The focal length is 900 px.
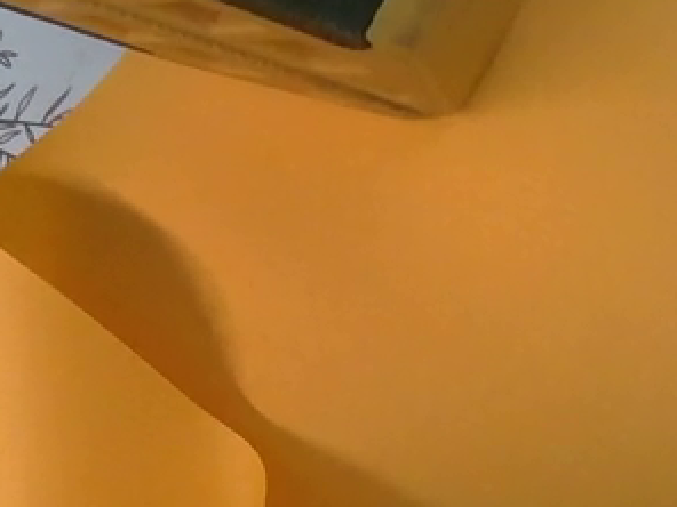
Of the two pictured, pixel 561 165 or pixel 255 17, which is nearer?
pixel 255 17

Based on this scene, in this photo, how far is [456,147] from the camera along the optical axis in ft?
0.357

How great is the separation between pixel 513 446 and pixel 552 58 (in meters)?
0.045

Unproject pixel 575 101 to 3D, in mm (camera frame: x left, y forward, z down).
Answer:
(-27, 107, -17)

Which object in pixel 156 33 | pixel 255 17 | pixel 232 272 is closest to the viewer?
pixel 255 17

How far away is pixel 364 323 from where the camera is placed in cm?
10.6

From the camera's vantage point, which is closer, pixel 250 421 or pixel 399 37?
pixel 399 37

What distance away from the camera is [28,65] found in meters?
0.130

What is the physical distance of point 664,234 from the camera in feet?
0.332

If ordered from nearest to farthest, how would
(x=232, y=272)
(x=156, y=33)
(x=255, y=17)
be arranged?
(x=255, y=17) < (x=156, y=33) < (x=232, y=272)

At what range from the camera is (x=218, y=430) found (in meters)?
0.106

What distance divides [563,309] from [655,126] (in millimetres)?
23

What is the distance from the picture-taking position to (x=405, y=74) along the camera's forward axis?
8.3 centimetres

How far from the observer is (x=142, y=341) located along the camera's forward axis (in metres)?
0.111

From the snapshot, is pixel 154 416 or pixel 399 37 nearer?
pixel 399 37

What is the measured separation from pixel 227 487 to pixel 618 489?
0.043 metres

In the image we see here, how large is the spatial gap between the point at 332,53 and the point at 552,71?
0.040m

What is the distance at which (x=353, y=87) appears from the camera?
9.7 centimetres

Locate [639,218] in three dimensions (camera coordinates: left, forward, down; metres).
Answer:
(-0.033, 0.102, -0.004)

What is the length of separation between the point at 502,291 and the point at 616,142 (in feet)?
0.069

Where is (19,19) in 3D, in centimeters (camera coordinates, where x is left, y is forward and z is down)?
(4.8, 13.3, -3.5)

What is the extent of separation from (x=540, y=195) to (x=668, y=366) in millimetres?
23

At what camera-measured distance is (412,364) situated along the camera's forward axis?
10.4cm
